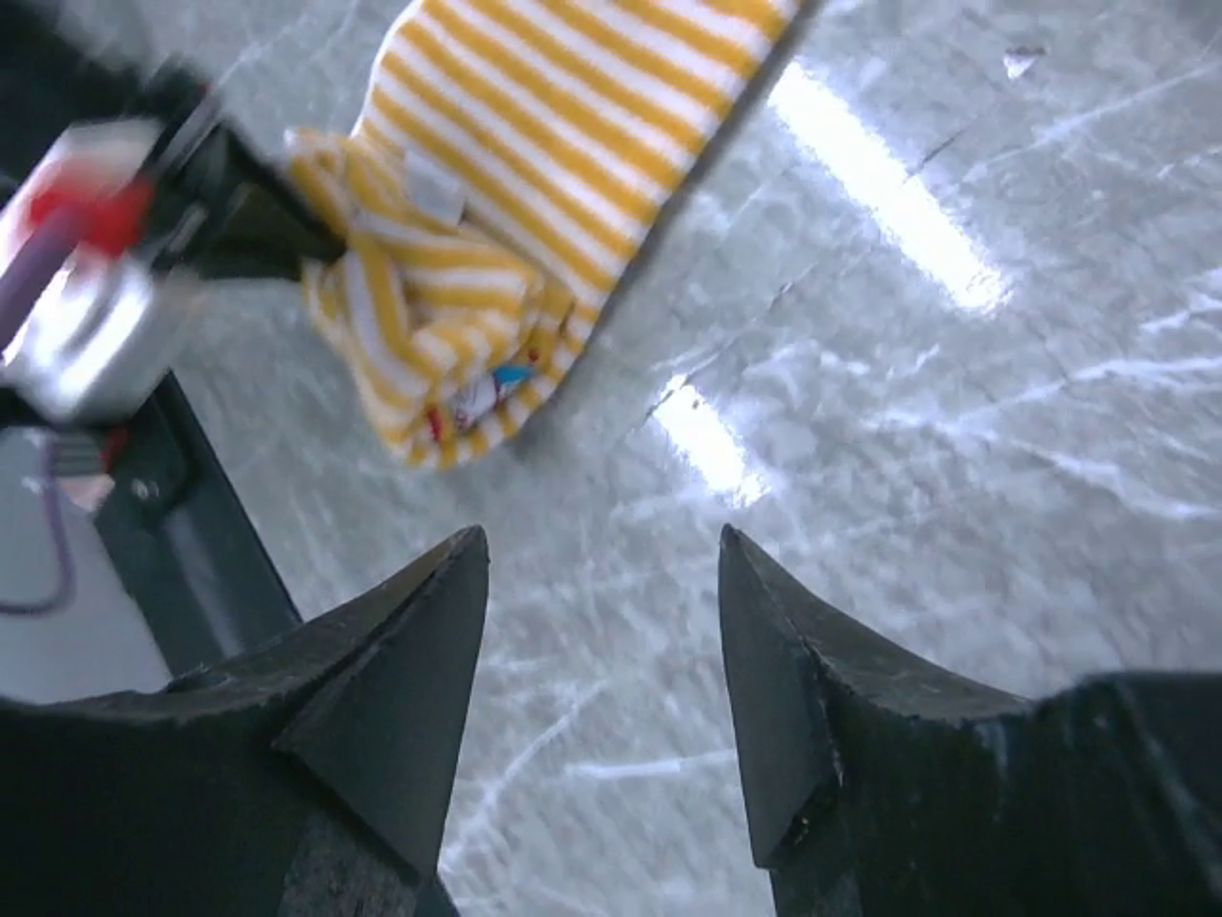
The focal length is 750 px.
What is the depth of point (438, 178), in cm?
33.9
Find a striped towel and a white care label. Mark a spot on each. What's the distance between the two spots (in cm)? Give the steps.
Striped towel: pixel (527, 132), depth ≈ 32.3 cm
White care label: pixel (434, 190), depth ≈ 33.8 cm
Offset across the image ≈ 4.8 cm
Depth offset = 33.8 − 32.3 = 1.5 cm
Straight-line distance = √(offset across the image² + depth offset²) = √(4.8² + 1.5²) = 5.0 cm
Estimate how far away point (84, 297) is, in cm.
18.6
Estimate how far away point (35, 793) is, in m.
0.041
